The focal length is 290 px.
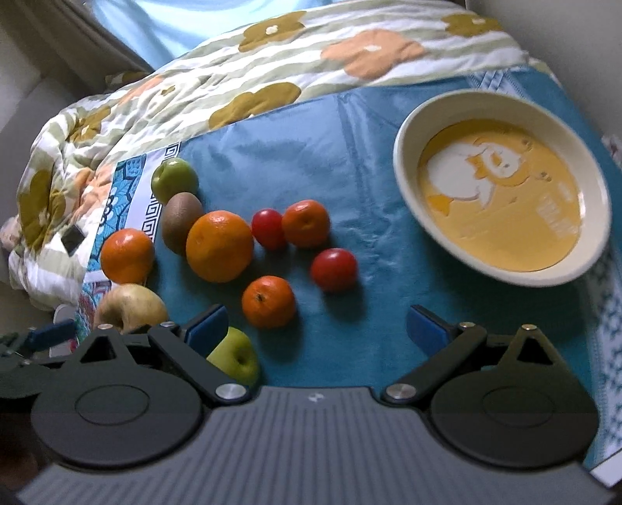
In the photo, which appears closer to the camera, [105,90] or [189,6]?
[189,6]

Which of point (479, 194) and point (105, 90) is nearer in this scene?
point (479, 194)

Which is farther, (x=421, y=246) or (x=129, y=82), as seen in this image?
(x=129, y=82)

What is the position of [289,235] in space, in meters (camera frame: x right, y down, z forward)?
(-0.019, -0.003, 0.222)

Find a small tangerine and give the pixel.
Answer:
[268,300]

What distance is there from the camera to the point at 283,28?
87.5cm

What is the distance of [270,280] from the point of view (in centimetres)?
20.2

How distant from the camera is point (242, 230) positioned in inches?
8.68

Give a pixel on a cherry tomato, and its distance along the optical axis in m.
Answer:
[334,269], 0.200 m

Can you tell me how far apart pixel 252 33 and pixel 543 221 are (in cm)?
118.1

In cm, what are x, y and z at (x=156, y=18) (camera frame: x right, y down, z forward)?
(-84.2, -117.7, 102.4)

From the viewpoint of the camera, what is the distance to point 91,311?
0.882 ft

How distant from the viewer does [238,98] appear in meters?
0.712

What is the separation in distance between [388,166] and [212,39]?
3.974 feet

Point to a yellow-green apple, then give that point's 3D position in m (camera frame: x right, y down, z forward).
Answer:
(233, 355), at (-0.052, 0.075, 0.171)

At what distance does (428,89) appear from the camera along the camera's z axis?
0.296m

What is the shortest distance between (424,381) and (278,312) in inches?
5.72

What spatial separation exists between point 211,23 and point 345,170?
1492 mm

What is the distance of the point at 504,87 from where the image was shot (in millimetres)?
268

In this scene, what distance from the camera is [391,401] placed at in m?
0.055
